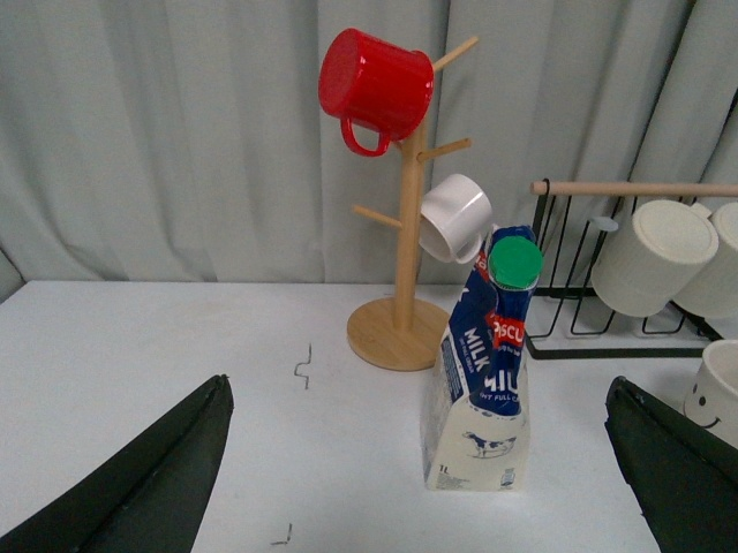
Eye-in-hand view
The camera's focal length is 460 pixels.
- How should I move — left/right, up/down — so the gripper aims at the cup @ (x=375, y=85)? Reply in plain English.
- Getting the TCP in line with the cup @ (x=375, y=85) takes 0.4 cm left and 2.6 cm up.
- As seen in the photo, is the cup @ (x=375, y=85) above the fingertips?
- Yes.
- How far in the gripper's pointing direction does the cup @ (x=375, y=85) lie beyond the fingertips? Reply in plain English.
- The axial distance from the jaws to the cup @ (x=375, y=85) is 29.4 cm.
